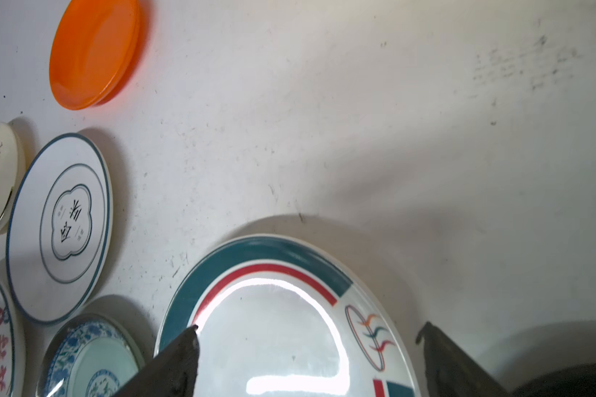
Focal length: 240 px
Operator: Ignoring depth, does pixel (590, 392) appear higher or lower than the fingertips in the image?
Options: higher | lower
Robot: lower
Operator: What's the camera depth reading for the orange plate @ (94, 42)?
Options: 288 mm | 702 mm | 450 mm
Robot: 288 mm
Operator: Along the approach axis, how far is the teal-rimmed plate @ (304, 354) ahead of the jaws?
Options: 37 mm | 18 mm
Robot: 37 mm
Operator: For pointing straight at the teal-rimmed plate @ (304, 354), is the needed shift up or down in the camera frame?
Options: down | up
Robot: down
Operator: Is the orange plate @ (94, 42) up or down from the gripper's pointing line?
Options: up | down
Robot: up
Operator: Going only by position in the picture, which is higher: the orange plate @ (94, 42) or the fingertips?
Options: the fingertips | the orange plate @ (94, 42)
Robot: the orange plate @ (94, 42)
